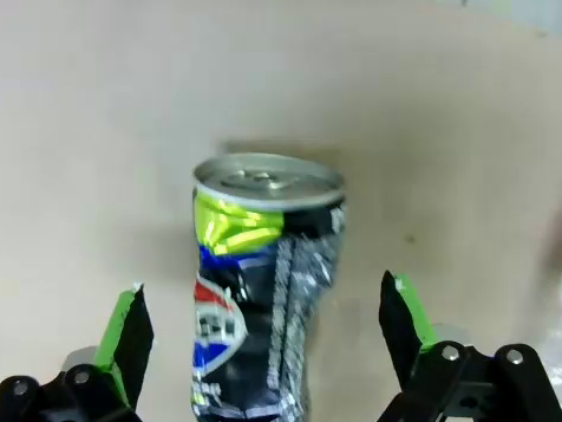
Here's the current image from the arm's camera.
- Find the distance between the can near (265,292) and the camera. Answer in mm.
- 129 millimeters.
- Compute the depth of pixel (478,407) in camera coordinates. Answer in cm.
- 9.6 centimeters.
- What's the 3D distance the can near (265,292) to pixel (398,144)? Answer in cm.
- 7.1 centimeters.
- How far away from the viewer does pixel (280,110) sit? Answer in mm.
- 152 millimeters.
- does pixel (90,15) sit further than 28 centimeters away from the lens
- No.
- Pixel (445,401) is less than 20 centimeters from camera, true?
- Yes.
